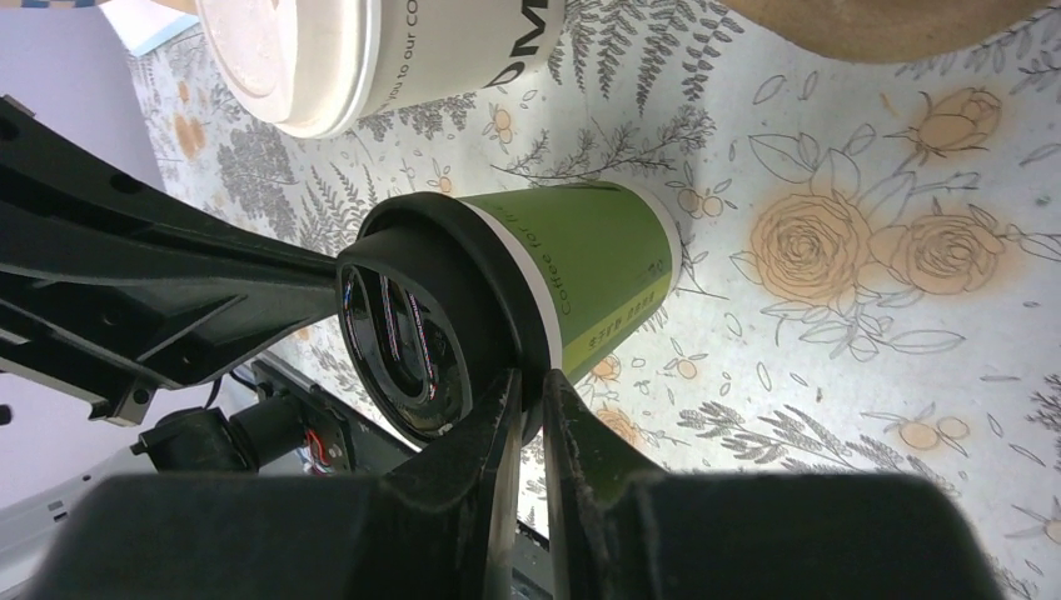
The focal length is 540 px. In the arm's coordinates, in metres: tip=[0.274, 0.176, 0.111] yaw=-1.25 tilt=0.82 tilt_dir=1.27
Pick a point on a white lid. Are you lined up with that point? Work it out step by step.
White lid: at (293, 46)
Spot straight below the gripper: (559, 356)
Gap right in the picture ≈ -0.072 m
Gap up in the picture ≈ 0.083 m
Picture right, in the arm's axes = (cos(yaw), sin(yaw)) = (cos(-1.25), sin(-1.25)) = (0.315, -0.949)
Picture up, in the arm's axes = (-sin(yaw), cos(yaw)) = (0.949, 0.315)
Move = gap right * picture right + gap up * picture up = -0.072 * (0.315, -0.949) + 0.083 * (0.949, 0.315) = (0.056, 0.094) m
Target = tip + move = (0.274, 0.176) + (0.056, 0.094) = (0.330, 0.270) m
Distance to move = sqrt(0.056^2 + 0.094^2) = 0.109 m
Lined up (within 0.02 m)? 0.109 >= 0.02, so no
